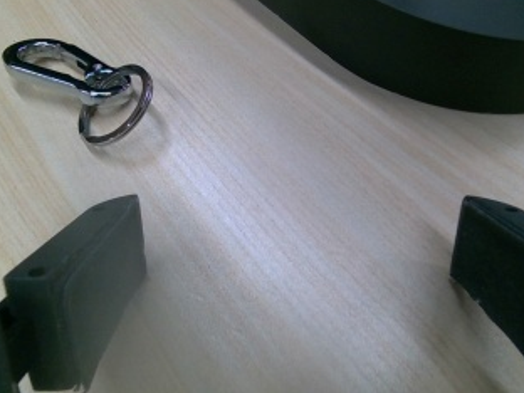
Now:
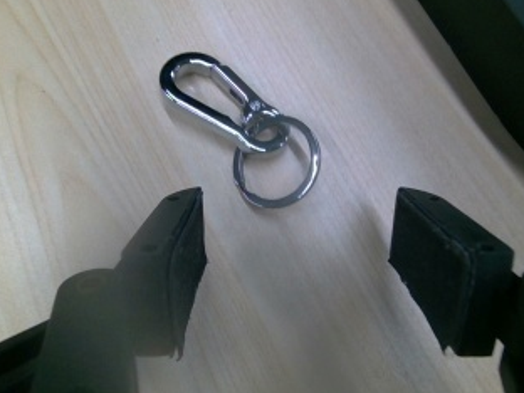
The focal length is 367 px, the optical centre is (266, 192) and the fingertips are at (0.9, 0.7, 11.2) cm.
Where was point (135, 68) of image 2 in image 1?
out of view
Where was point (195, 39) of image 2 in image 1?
[47, 34]
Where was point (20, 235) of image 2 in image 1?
out of view
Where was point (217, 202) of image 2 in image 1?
[62, 156]
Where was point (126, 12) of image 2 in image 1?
out of view
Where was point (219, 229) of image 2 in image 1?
[62, 179]
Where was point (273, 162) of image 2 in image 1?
[119, 111]
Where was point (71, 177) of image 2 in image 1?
out of view
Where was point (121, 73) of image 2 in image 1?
out of view
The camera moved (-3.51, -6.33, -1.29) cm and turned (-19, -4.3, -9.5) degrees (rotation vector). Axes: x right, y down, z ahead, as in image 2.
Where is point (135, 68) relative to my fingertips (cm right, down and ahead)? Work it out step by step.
Match in image 1: out of view, so can't triangulate
Depth ≈ 13.2 cm
Right of the camera = (x − centre x) × depth ÷ focal length = (135 − 266) × 13.2 ÷ 367 = -4.7 cm
Down from the camera = (y − centre y) × depth ÷ focal length = (68 − 192) × 13.2 ÷ 367 = -4.5 cm
Offset = (right, down, depth) − fingertips = (-4.7, -4.5, 13.2) − (0.9, 0.7, 11.2) = (-5.6, -5.2, 2.0) cm
Is that point where the fingertips would close? no
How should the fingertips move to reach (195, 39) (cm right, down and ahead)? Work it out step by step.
Match in image 1: (47, 34)
Lens distortion: small
Corrected for the turn = (47, 34) rotated by (19, 4.3, 9.5) degrees = (79, -173)
Disparity in y = -173 − 39 = -212 px
Pixels from centre = -173 − 192 = -365 px
Depth = (focal length × move down − pixels from centre × move ahead) ÷ disparity = (367 × (-6.33) − (-365) × (-1.29)) ÷ (-212) = (-2323.11 − 470.85) ÷ (-212) = -2793.96 ÷ (-212) = 13.2 cm
Right of the camera = (x − centre x) × depth ÷ focal length = (195 − 266) × 13.2 ÷ 367 = -2.6 cm
Down from the camera = (y − centre y) × depth ÷ focal length = (39 − 192) × 13.2 ÷ 367 = -5.5 cm
Offset = (right, down, depth) − fingertips = (-2.6, -5.5, 13.2) − (0.9, 0.7, 11.2) = (-3.5, -6.2, 2.0) cm
Is that point where the fingertips would close? no
